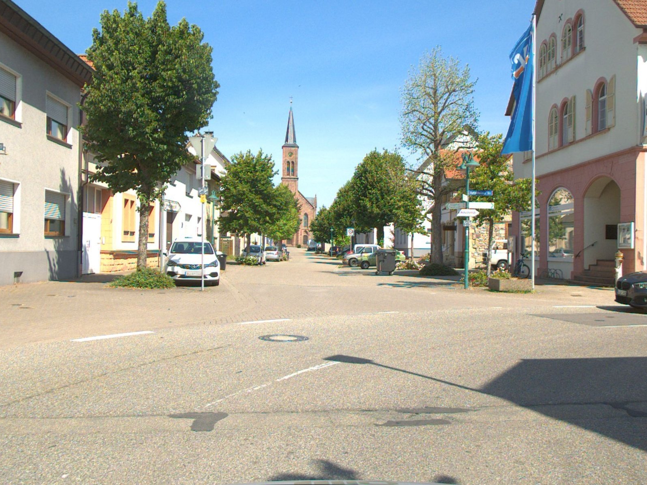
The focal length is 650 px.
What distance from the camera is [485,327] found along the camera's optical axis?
11786 millimetres

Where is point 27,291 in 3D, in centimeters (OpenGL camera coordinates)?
(-755, -120, -1651)

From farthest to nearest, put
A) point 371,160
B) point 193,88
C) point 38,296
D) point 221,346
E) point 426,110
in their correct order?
point 371,160 > point 426,110 > point 193,88 > point 38,296 > point 221,346

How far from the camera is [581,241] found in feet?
87.7

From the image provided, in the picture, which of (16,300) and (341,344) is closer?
(341,344)

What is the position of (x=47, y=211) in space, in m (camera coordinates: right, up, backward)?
(-8.98, 0.97, -21.04)

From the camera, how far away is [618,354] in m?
9.14

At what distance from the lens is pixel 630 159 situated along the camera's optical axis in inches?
896

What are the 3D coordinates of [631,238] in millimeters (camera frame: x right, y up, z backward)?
(10548, 129, -22606)

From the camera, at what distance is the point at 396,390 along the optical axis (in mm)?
6784

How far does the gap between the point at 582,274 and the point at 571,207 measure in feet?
11.9

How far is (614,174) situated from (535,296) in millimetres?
7855

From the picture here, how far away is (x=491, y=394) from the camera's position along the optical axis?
21.9 feet

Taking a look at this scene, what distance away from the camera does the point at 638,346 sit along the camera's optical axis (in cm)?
988

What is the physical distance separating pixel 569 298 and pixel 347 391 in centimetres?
1360

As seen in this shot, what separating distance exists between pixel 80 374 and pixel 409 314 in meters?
7.92

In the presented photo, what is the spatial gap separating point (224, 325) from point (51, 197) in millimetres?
12831

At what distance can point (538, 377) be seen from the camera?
24.7ft

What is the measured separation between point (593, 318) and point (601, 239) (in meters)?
14.3

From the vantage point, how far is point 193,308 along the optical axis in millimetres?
14097

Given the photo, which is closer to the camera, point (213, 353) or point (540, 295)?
point (213, 353)

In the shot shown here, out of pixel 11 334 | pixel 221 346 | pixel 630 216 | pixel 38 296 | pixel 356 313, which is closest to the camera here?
pixel 221 346

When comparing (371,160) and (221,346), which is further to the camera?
(371,160)
